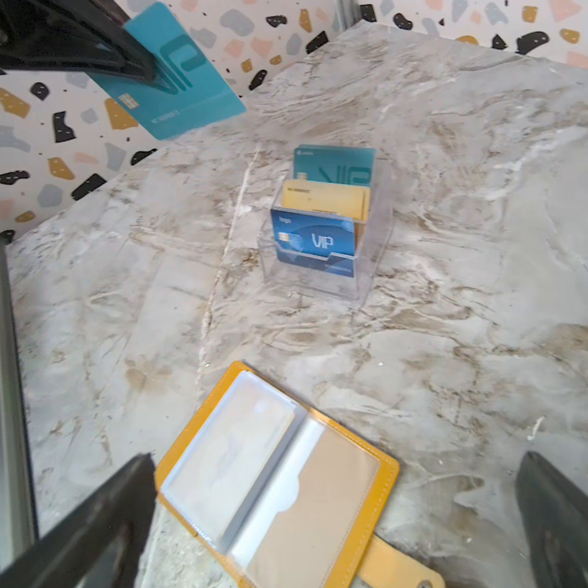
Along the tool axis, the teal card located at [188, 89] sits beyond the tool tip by 15cm.
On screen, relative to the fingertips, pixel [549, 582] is lower.
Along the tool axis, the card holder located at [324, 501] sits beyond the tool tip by 9cm.
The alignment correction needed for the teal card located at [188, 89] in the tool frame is 7cm left and 8cm up.
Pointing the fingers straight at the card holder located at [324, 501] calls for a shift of 1cm left and 15cm down.
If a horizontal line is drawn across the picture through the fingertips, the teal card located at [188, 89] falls above it.
